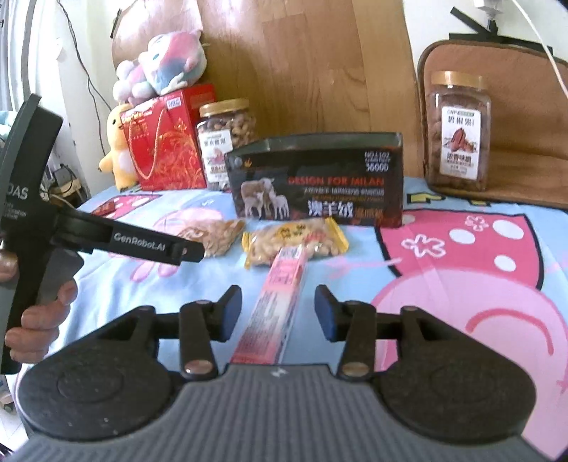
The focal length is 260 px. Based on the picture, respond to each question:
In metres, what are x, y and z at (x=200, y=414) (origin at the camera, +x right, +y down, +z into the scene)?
(-0.015, 0.036, 0.041)

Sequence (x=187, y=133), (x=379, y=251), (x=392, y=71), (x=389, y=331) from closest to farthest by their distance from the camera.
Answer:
1. (x=389, y=331)
2. (x=379, y=251)
3. (x=392, y=71)
4. (x=187, y=133)

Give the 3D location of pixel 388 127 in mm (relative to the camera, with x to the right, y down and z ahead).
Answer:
(199, -182, 421)

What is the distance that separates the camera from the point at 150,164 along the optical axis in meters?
0.51

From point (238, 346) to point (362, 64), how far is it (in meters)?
0.46

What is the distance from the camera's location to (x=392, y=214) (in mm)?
249

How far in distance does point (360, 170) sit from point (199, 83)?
46.4 cm

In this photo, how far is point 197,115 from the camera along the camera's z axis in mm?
433

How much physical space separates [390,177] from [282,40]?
14.35 inches

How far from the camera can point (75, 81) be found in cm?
56.4

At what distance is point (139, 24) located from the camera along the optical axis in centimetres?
47.4

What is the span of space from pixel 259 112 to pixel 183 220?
0.948ft

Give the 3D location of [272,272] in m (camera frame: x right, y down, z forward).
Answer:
(-0.004, 0.031, 0.190)

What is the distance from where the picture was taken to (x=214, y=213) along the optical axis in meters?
0.36

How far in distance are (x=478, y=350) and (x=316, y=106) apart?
0.48 metres

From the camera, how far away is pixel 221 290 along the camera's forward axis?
0.21 m

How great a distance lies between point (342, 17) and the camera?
340mm

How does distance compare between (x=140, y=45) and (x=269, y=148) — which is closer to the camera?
(x=269, y=148)

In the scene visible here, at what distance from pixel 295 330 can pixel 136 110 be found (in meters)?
0.52

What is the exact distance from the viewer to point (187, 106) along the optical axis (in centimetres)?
41.1

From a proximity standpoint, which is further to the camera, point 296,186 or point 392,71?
point 392,71

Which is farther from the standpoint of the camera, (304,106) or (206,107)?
(304,106)

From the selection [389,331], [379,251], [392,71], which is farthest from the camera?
[392,71]
